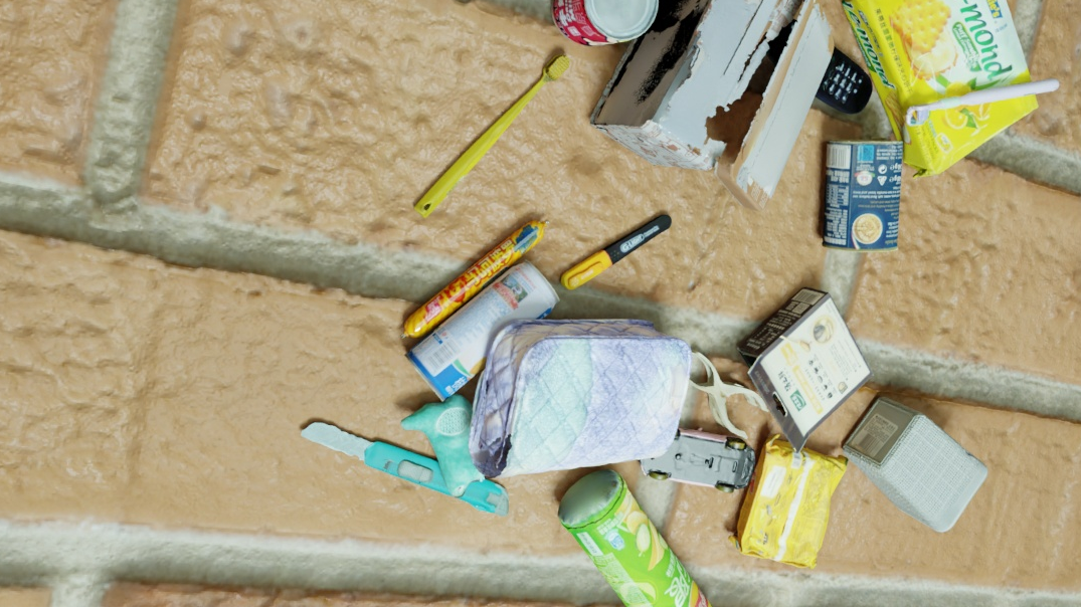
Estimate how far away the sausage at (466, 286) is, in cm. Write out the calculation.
Opposite edges: (403, 335), (545, 221)
Physical span parallel to the image plane ~ 16.0 cm
Span in the image = sqrt((545 - 403)**2 + (335 - 221)**2) = 182 px
Focal length ~ 920 px
Distance from the camera = focal length * physical span / span in the image = 920 * 16.0 / 182 = 80.9 cm
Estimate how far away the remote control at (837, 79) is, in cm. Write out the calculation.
Opposite edges: (778, 35), (866, 104)
Physical span parallel to the image plane ~ 11.2 cm
Span in the image = sqrt((866 - 778)**2 + (104 - 35)**2) = 112 px
Distance from the camera = focal length * physical span / span in the image = 920 * 11.2 / 112 = 92.0 cm
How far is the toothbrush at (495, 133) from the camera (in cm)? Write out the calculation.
Opposite edges: (566, 56), (418, 213)
Physical span parallel to the image plane ~ 18.8 cm
Span in the image = sqrt((566 - 418)**2 + (213 - 56)**2) = 216 px
Distance from the camera = focal length * physical span / span in the image = 920 * 18.8 / 216 = 80.1 cm
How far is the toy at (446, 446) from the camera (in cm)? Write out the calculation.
Opposite edges: (427, 403), (480, 480)
Physical span parallel to the image plane ~ 8.3 cm
Span in the image = sqrt((480 - 427)**2 + (480 - 403)**2) = 93 px
Distance from the camera = focal length * physical span / span in the image = 920 * 8.3 / 93 = 82.1 cm
